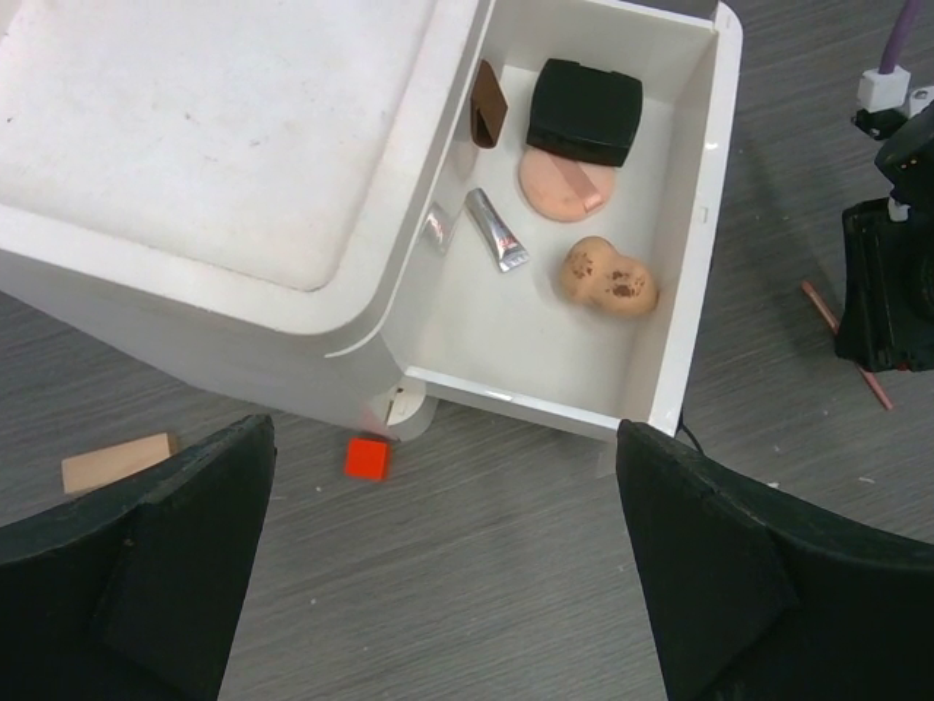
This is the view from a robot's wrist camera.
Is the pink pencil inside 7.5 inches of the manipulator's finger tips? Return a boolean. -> false
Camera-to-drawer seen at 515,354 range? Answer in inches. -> 14.5
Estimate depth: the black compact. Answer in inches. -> 15.0
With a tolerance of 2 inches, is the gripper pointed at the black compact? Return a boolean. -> false
